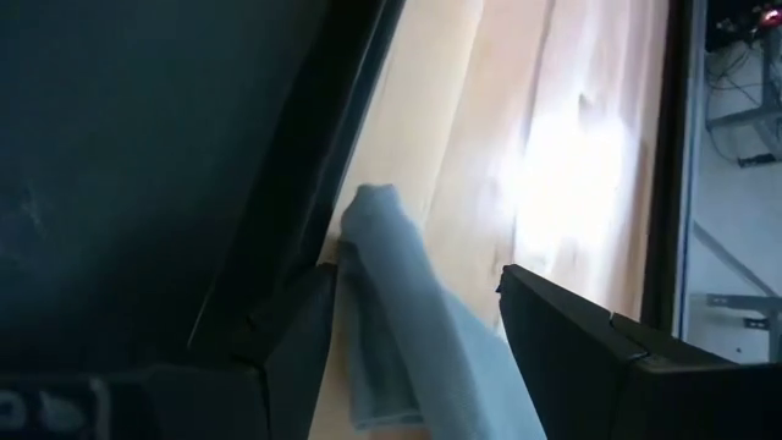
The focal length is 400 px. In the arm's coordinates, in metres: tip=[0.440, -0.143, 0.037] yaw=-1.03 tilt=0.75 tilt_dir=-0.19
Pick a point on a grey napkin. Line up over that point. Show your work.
Grey napkin: pixel (391, 307)
Where the gripper would land: (399, 287)
Error right in the picture ~ -0.001 m
Error up in the picture ~ -0.007 m
Picture right, in the arm's axes = (cos(yaw), sin(yaw)) = (cos(-1.03), sin(-1.03)) = (0.515, -0.857)
Picture up, in the arm's axes = (-sin(yaw), cos(yaw)) = (0.857, 0.515)
Move = error right * picture right + error up * picture up = -0.001 * (0.515, -0.857) + (-0.007) * (0.857, 0.515) = (-0.007, -0.003) m
Target = tip + move = (0.440, -0.143) + (-0.007, -0.003) = (0.433, -0.146) m
Distance to move = sqrt((-0.007)**2 + (-0.003)**2) = 0.008 m
Lined up already (within 0.02 m)? 0.008 < 0.02, so yes
